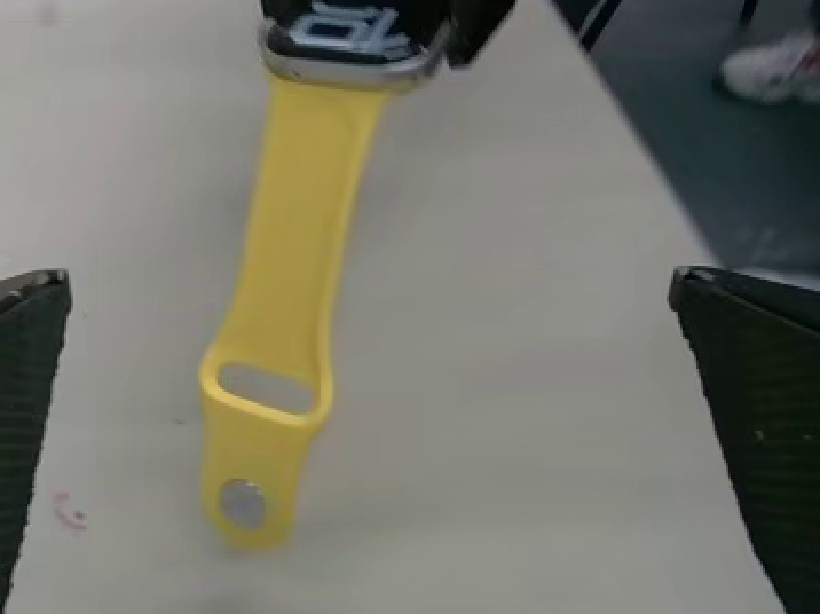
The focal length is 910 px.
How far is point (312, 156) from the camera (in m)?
0.181
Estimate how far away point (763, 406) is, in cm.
8.4
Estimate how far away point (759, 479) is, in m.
0.085
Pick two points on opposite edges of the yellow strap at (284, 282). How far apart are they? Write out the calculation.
Actual span ≈ 10.2 cm
Edges: (237, 543), (321, 85)
Span in the image = √((321 - 237)² + (543 - 85)²) = 466 px
